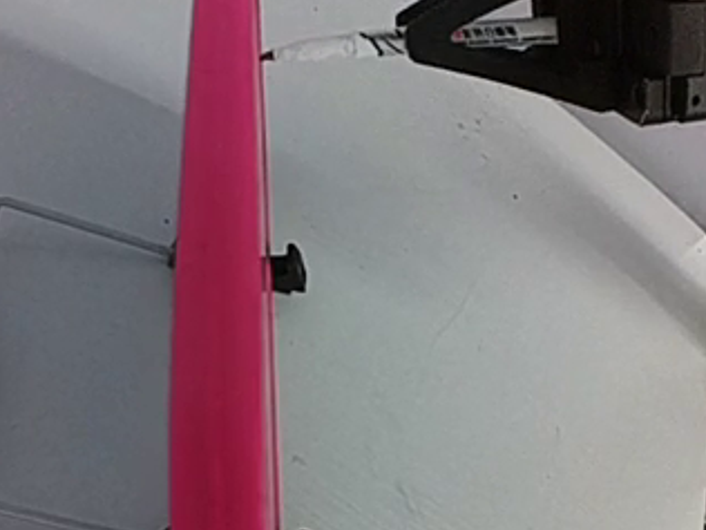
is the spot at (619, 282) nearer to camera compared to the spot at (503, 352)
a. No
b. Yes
a
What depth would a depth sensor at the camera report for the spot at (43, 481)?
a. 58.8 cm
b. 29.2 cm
b
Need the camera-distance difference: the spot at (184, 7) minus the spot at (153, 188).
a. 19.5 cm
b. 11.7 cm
b
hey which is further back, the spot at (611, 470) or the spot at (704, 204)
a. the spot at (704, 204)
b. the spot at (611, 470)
a
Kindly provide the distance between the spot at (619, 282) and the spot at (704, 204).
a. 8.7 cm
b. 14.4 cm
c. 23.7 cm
c
